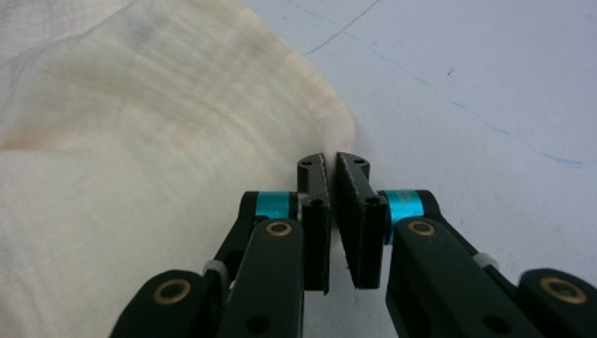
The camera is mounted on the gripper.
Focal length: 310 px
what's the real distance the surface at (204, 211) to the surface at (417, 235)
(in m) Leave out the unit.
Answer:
0.085
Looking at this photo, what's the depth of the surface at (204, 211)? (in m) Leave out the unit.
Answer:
0.124
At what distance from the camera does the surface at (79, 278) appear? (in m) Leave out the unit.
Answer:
0.117
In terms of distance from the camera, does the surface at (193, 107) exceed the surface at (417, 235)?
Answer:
Yep.
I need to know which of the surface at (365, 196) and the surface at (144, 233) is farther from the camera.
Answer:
surface at (144, 233)
